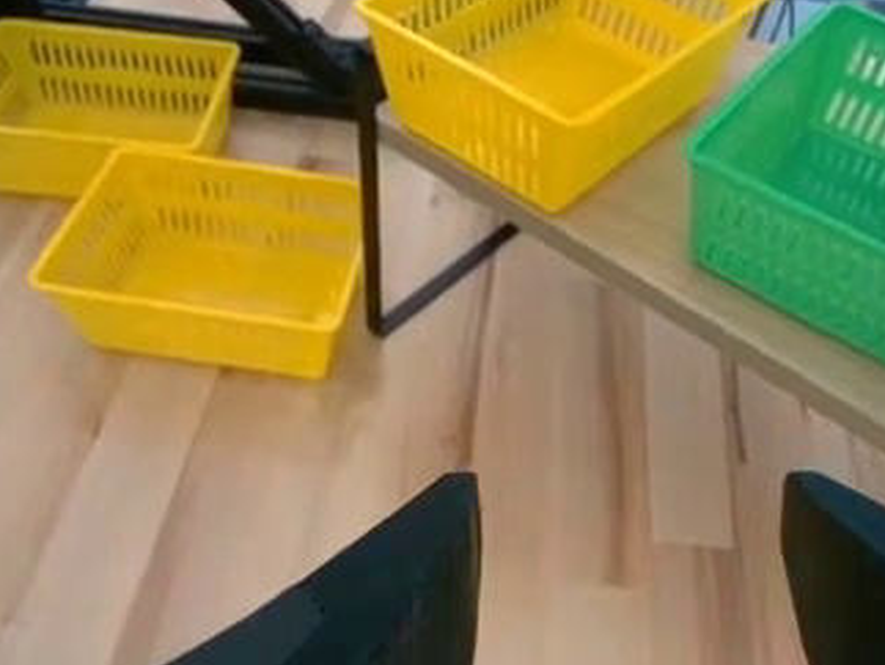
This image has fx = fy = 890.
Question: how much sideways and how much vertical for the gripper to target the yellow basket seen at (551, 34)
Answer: left by 1.4 cm; up by 4.9 cm

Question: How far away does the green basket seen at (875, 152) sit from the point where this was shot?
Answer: 41.0 cm

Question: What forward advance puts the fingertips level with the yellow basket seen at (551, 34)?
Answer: 38.4 cm

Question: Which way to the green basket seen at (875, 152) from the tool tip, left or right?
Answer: right

